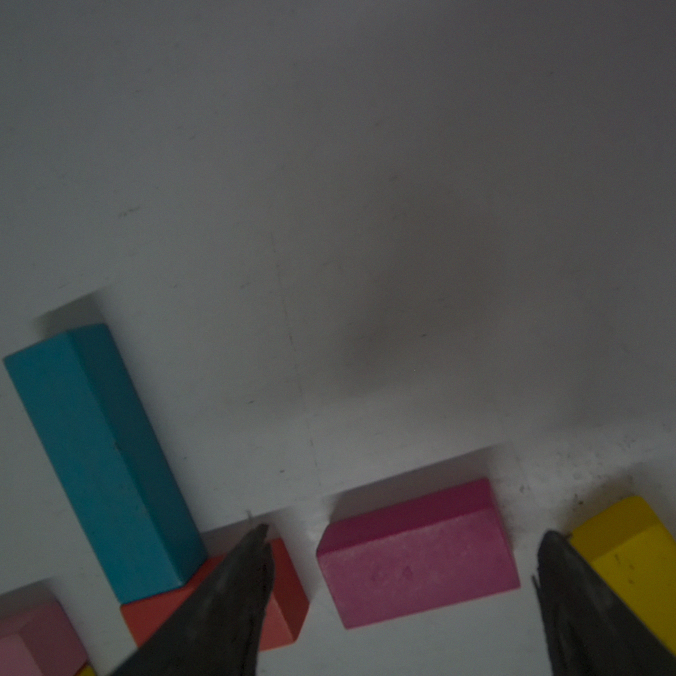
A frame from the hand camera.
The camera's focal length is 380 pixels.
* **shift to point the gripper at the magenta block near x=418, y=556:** Right 1cm, down 2cm
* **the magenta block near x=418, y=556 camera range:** 12cm
